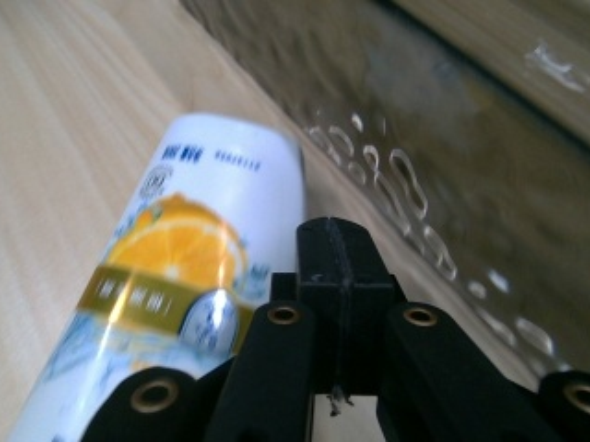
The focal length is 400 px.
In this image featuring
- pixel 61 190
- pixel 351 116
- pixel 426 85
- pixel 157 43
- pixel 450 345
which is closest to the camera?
pixel 450 345

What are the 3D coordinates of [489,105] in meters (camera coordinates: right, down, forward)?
(0.037, -0.022, 0.077)

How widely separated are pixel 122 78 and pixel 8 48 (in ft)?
0.23

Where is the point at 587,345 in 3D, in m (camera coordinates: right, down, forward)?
(0.066, 0.028, 0.091)

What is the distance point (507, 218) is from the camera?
90 mm

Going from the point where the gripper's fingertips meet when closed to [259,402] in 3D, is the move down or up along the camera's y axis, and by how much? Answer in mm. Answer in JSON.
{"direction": "down", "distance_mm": 17}

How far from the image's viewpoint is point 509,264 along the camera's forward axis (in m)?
0.10

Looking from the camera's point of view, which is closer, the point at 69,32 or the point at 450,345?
the point at 450,345

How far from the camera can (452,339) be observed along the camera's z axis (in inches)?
2.50

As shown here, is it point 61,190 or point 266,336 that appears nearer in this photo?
point 266,336

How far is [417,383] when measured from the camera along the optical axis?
57 mm

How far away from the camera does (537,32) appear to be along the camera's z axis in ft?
0.20

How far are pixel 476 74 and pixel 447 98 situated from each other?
10 mm

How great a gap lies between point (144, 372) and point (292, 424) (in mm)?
25

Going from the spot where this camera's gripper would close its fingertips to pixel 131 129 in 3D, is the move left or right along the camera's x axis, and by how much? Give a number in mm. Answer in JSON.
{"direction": "left", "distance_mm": 77}

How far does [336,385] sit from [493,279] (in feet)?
0.19

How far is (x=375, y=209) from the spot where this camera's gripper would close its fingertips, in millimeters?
43

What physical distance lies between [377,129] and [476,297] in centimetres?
5.9

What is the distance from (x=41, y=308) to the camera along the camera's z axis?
0.450ft

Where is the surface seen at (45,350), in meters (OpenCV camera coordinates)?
(-0.083, 0.043, 0.131)

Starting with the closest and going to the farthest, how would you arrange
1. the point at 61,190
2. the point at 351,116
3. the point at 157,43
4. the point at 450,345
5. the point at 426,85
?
the point at 450,345, the point at 426,85, the point at 351,116, the point at 61,190, the point at 157,43

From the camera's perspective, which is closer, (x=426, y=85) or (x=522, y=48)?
(x=522, y=48)

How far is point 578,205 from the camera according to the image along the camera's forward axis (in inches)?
2.85

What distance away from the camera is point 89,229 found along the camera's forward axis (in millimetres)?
150

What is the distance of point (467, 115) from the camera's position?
0.08 metres

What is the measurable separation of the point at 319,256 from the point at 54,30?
205 mm

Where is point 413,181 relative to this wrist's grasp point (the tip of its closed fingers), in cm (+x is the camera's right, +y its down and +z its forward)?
(2.7, -1.8, 0.2)
